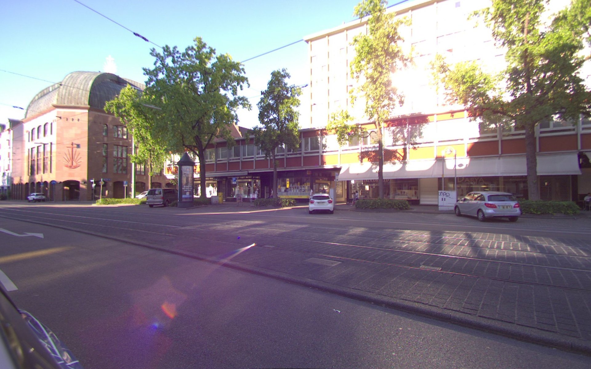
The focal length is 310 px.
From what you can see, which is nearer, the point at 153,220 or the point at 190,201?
the point at 153,220

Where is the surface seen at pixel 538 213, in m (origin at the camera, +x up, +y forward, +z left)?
(-1.67, 17.34, -14.00)

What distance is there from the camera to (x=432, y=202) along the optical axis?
27.9 metres

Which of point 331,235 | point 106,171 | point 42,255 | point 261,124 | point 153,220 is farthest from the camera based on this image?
point 106,171

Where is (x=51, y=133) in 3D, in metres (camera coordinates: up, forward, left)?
(8.73, 55.61, 43.34)

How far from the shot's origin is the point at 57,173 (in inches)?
2088

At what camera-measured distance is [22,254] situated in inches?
289

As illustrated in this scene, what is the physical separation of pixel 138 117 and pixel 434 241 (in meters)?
37.6

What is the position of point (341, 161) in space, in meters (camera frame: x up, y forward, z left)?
(2.19, 31.05, -5.08)

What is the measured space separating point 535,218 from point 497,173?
249 inches

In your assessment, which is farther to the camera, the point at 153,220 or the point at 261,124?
the point at 261,124

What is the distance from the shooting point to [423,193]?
93.0 feet

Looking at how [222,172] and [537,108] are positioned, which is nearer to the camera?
[537,108]

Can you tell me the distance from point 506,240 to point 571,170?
17.1 metres

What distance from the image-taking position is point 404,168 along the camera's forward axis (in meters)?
27.1

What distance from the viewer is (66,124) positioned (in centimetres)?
5361

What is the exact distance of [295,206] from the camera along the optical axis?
2965 centimetres

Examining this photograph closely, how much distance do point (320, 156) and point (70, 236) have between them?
24752mm

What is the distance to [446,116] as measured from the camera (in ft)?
83.3

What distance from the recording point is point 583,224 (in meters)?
14.6

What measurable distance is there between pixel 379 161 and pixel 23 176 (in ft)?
243

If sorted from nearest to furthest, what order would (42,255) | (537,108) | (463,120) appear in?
(42,255)
(537,108)
(463,120)

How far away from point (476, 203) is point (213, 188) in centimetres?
4255
